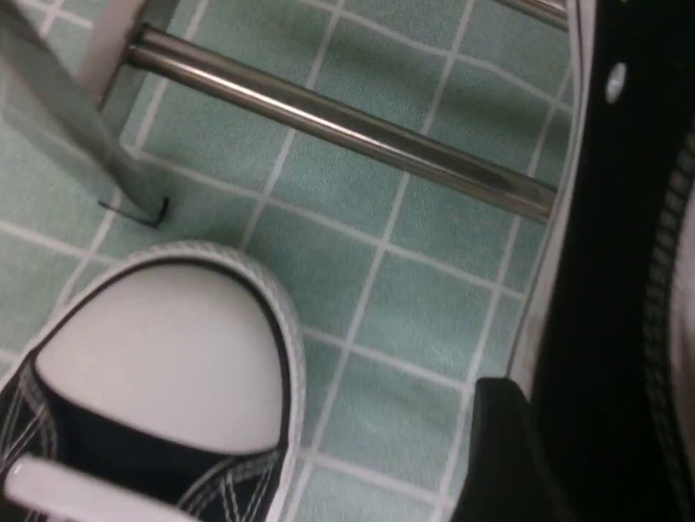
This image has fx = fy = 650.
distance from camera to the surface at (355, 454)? 22.8 centimetres
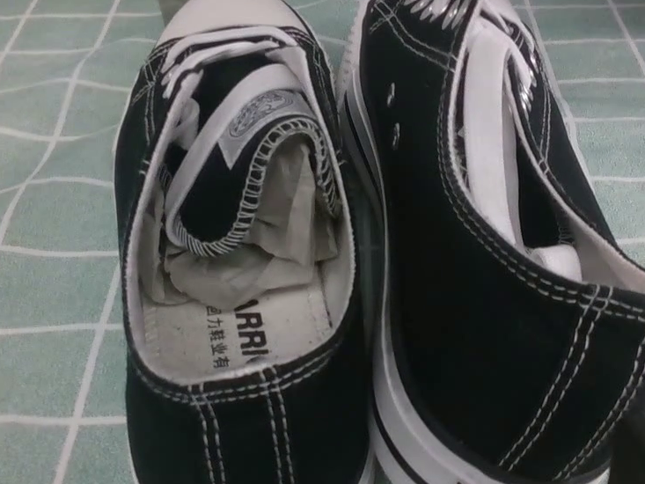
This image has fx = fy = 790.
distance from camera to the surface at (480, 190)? 20.4 centimetres
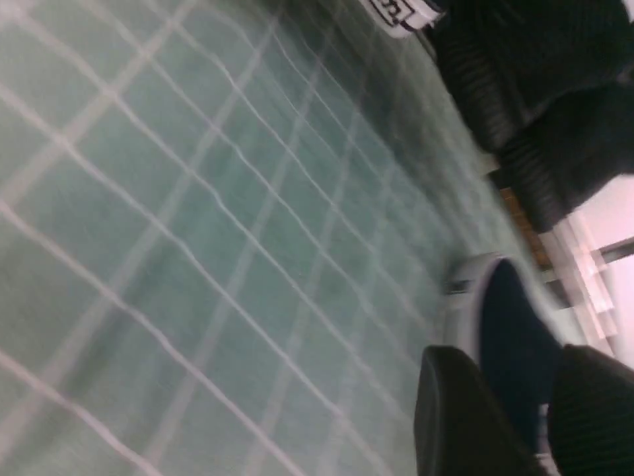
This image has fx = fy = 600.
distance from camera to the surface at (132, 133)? 23.5 centimetres
